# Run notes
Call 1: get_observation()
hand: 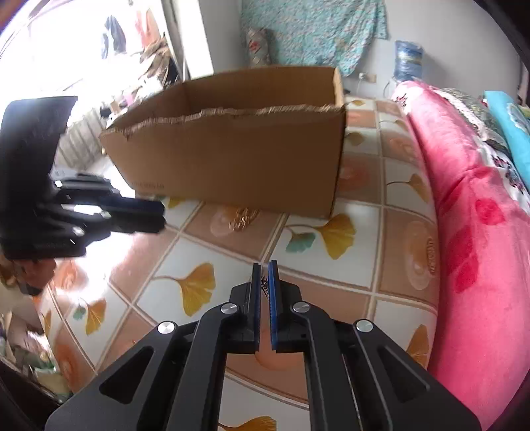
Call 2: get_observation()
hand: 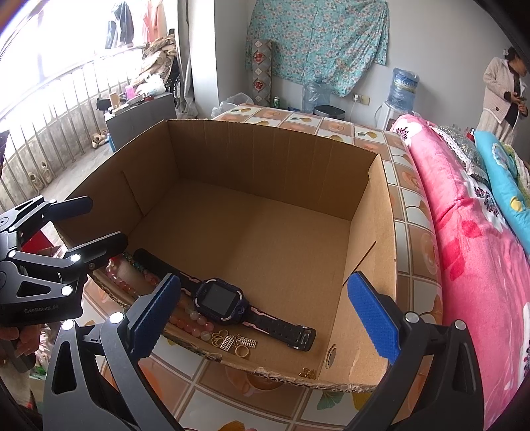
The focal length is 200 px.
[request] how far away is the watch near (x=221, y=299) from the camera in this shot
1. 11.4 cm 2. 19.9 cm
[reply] 2
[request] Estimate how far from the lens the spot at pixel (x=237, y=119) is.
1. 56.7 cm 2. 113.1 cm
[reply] 1
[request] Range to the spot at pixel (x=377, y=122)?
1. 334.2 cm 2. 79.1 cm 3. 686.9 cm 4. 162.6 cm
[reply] 4
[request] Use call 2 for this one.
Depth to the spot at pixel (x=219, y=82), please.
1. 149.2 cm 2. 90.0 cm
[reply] 1
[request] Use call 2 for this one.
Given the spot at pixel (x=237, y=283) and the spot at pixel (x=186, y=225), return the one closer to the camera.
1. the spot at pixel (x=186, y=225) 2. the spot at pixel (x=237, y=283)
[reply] 2
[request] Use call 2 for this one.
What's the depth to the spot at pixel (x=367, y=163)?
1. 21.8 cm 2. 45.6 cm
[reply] 1
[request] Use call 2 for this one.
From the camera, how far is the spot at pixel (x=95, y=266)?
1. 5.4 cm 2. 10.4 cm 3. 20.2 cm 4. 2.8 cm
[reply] 2
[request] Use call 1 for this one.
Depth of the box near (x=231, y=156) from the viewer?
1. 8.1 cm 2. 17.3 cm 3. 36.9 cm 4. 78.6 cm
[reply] 2
